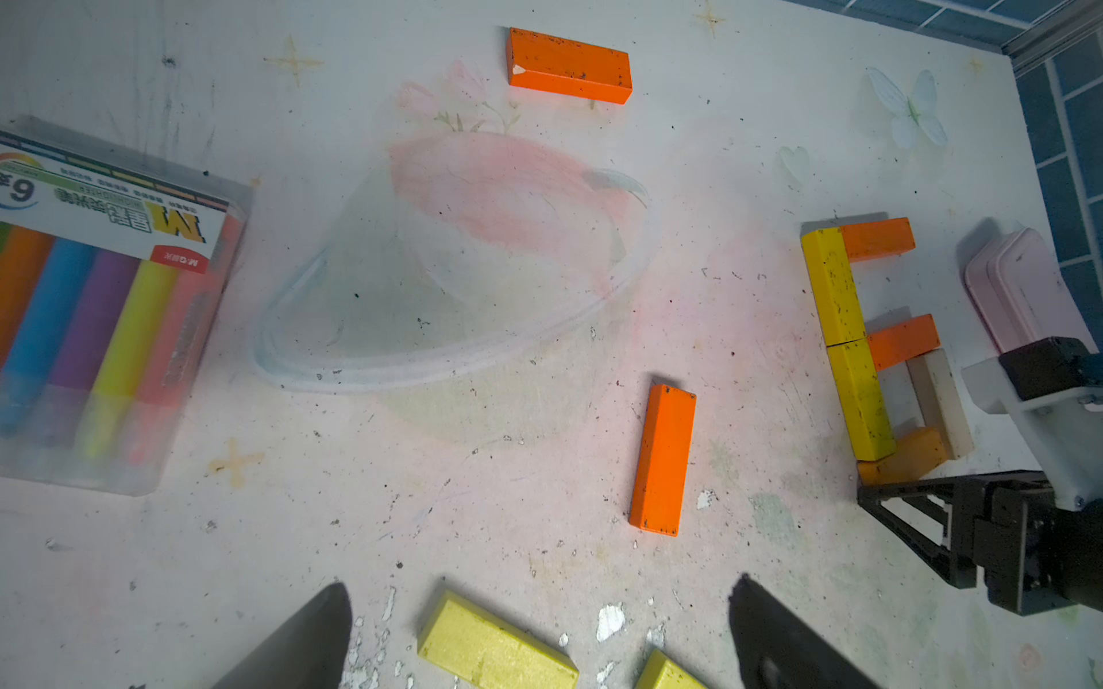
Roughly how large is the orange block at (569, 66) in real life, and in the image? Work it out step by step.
Physical span ≈ 8.9 cm
Endpoints: (507, 55), (631, 77)
Span in pixels = √((631 − 507)² + (77 − 55)²) = 126 px
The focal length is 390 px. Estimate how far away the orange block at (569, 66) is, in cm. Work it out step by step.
Distance from the camera = focal length × physical span / span in pixels = 390 × 8.9 / 126 = 27.5 cm
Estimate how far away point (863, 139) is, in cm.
36.6
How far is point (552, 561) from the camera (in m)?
0.237
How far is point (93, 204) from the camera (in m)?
0.180
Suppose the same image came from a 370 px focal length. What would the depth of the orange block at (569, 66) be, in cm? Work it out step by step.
Distance from the camera = focal length × physical span / span in pixels = 370 × 8.9 / 126 = 26.1 cm
